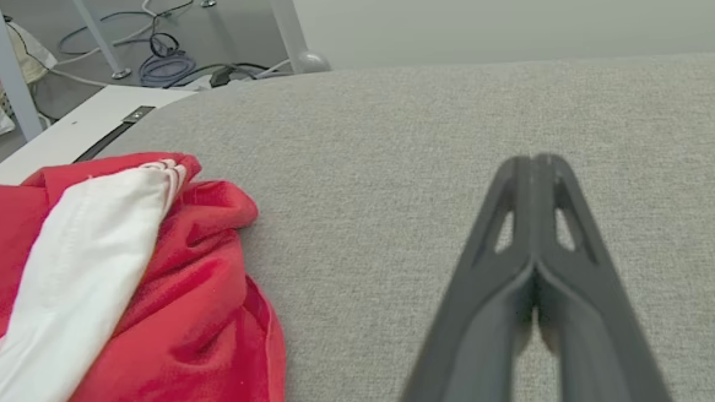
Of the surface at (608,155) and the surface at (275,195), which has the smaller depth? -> the surface at (608,155)
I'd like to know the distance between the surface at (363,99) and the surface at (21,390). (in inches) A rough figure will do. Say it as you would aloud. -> eleven inches
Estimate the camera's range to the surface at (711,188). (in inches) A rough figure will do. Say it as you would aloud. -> eleven inches
